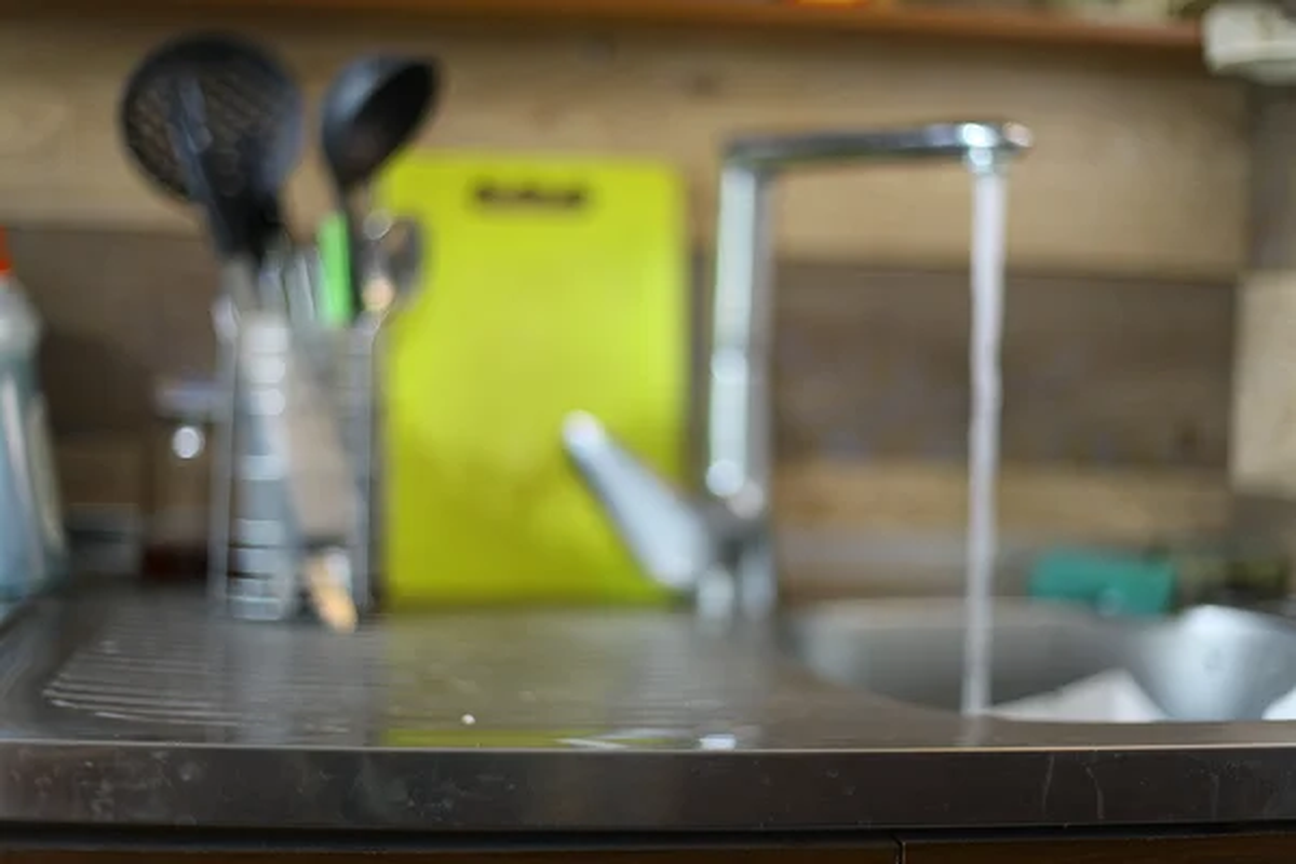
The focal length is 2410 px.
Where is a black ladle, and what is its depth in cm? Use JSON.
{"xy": [370, 137], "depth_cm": 118.5}
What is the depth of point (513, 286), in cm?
133.6
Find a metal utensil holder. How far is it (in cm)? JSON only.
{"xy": [290, 461], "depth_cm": 119.3}
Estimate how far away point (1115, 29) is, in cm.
132.5
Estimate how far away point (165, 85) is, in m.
1.173
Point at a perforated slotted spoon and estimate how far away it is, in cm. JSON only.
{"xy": [217, 132], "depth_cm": 118.1}
